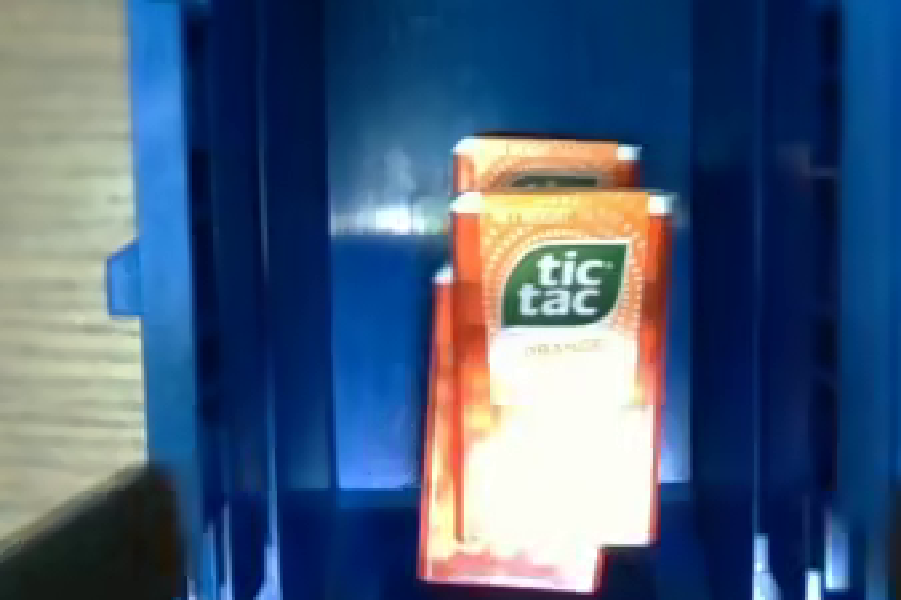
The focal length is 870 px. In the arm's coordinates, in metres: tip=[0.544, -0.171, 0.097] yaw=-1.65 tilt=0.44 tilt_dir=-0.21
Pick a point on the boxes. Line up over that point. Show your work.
Boxes: pixel (534, 540)
Where the gripper would land: (502, 397)
Offset right in the image ~ 0.007 m
Offset up in the image ~ -0.028 m
Image right, in the arm's axes = (cos(yaw), sin(yaw)) = (cos(-1.65), sin(-1.65)) = (-0.079, -0.997)
Image up, in the arm's axes = (-sin(yaw), cos(yaw)) = (0.997, -0.079)
Move = offset right * image right + offset up * image up = 0.007 * (-0.079, -0.997) + (-0.028) * (0.997, -0.079) = (-0.028, -0.005) m
New position = tip + move = (0.544, -0.171) + (-0.028, -0.005) = (0.516, -0.176) m
Distance to move = sqrt((-0.028)**2 + (-0.005)**2) = 0.028 m
Lined up before moving (within 0.02 m)? 0.028 >= 0.02, so no
